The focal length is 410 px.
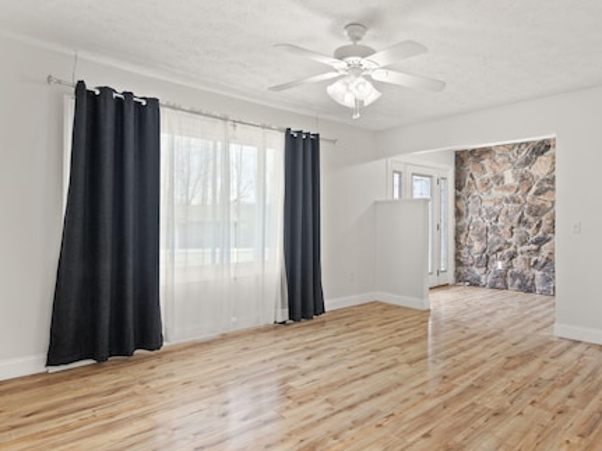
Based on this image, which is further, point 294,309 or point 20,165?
point 294,309

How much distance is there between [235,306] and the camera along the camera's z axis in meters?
4.42

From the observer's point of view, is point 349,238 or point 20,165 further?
point 349,238

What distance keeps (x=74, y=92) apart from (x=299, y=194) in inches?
90.0

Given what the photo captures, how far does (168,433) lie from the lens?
2.39 meters

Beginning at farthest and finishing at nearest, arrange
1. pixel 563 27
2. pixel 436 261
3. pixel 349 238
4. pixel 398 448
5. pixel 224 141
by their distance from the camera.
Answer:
pixel 436 261 → pixel 349 238 → pixel 224 141 → pixel 563 27 → pixel 398 448

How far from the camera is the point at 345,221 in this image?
5.58m

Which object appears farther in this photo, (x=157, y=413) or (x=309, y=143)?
(x=309, y=143)

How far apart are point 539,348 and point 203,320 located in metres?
3.25

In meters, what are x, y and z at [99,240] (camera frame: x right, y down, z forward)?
(-1.60, 0.13, 3.57)

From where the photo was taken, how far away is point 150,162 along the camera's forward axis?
12.6ft

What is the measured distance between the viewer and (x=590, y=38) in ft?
9.02

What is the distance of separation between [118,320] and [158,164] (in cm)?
140

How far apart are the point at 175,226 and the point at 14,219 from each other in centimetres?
115

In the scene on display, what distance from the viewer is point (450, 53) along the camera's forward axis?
317 centimetres

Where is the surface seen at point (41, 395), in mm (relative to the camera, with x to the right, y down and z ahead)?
(-1726, 1156, 3009)

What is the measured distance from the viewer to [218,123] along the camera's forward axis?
14.1ft

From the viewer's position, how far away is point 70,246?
11.4ft

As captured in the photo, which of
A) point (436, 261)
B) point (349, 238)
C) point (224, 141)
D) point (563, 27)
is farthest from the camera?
point (436, 261)

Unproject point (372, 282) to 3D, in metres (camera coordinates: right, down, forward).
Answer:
(1.06, 0.84, 5.89)

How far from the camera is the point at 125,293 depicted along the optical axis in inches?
145

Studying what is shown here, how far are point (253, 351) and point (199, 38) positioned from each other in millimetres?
2620

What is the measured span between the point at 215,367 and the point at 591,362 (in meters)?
3.13
